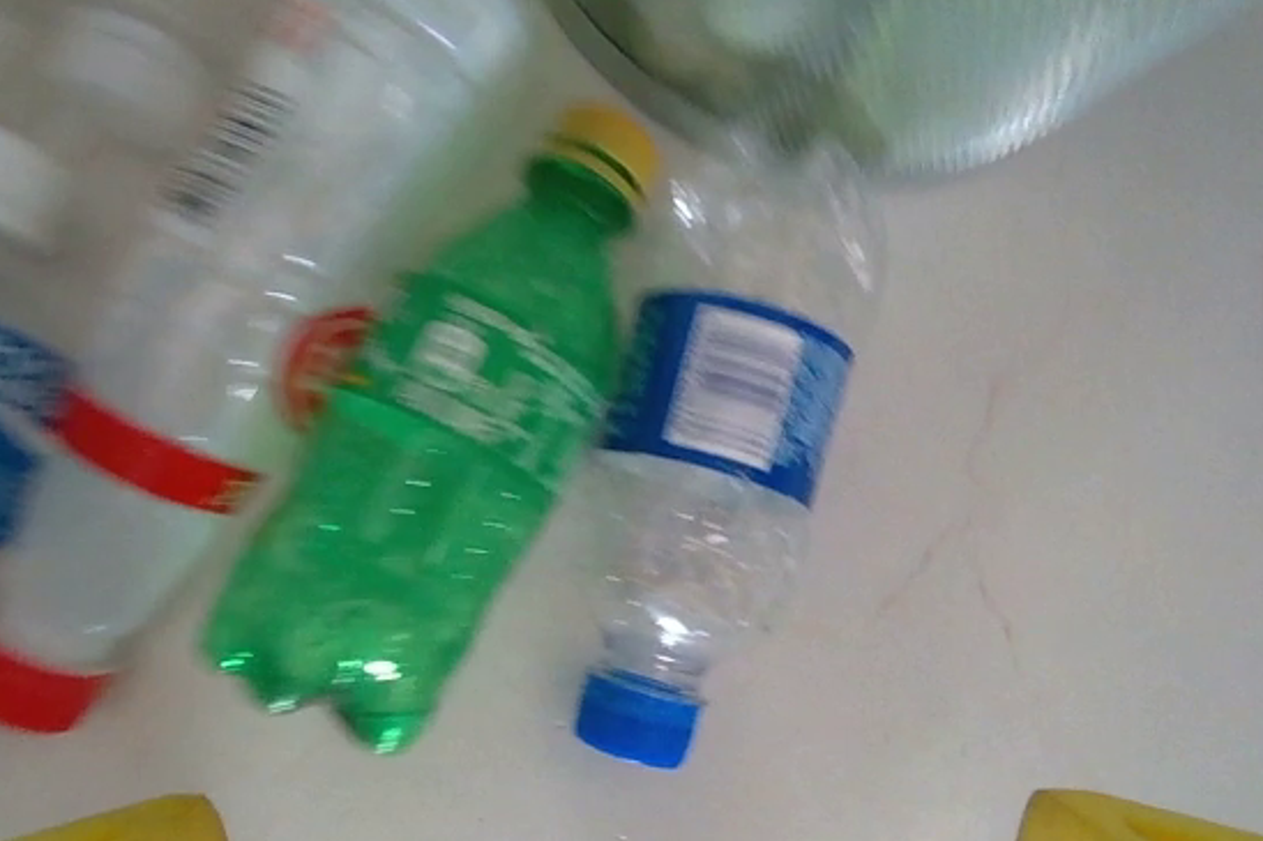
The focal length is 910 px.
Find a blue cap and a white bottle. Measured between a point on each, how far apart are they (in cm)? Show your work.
Blue cap: at (637, 717), depth ≈ 21.7 cm
White bottle: at (766, 240), depth ≈ 22.2 cm
Offset in the image plane ≈ 12.0 cm
Depth offset = 22.2 − 21.7 = 0.5 cm
Total distance = √(offset in the image plane² + depth offset²) = √(12.0² + 0.5²) = 12.0 cm
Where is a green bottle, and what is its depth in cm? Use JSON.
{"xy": [452, 434], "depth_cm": 19.0}
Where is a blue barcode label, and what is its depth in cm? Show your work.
Position in the image: (734, 379)
Edge pixels: (628, 359), (834, 417)
Size in pixels = √((834 − 628)² + (417 − 359)²) = 214 px
True size ≈ 5.1 cm
Distance = focal length × true size ÷ size in pixels = 910 × 5.1 ÷ 214 = 21.7 cm
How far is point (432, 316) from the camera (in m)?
0.19
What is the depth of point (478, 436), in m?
0.19
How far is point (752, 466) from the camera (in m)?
0.21
